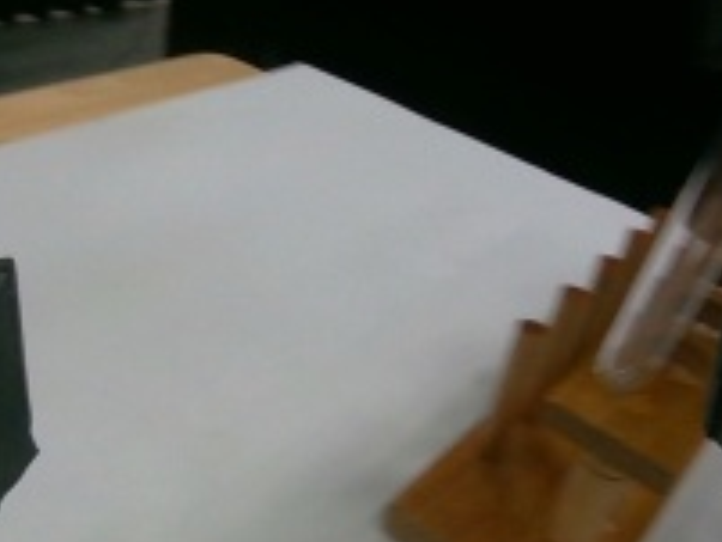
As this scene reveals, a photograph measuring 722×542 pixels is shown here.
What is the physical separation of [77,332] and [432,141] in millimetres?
305

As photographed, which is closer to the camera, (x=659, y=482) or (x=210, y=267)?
(x=659, y=482)

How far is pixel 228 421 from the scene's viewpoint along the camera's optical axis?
29.0 cm

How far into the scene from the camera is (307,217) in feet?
1.397

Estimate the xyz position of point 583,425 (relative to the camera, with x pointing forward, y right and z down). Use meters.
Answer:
(0.200, 0.055, 0.039)

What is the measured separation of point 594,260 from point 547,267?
0.033 m

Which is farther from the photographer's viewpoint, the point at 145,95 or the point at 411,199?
the point at 145,95

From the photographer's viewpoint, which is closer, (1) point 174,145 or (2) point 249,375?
(2) point 249,375

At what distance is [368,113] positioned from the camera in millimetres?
562

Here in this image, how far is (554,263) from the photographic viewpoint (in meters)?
0.434

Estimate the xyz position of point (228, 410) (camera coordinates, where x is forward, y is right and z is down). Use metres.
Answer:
(0.294, -0.051, 0.053)

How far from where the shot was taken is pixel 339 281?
1.253ft

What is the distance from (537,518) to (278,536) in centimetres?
8.3

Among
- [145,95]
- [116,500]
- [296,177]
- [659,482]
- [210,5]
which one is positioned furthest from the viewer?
[210,5]

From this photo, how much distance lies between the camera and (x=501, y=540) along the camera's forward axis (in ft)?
0.825

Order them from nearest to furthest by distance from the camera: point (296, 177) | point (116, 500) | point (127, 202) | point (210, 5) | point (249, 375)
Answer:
point (116, 500) → point (249, 375) → point (127, 202) → point (296, 177) → point (210, 5)

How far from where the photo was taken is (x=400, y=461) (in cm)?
29.2

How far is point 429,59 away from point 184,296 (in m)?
0.872

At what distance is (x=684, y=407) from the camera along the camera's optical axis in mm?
210

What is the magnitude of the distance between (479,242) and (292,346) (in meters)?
0.149

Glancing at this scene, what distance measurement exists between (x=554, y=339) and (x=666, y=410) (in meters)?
0.060

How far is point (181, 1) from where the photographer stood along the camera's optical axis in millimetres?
1492

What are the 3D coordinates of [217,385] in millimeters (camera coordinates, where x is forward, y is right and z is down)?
(304, -57, 45)
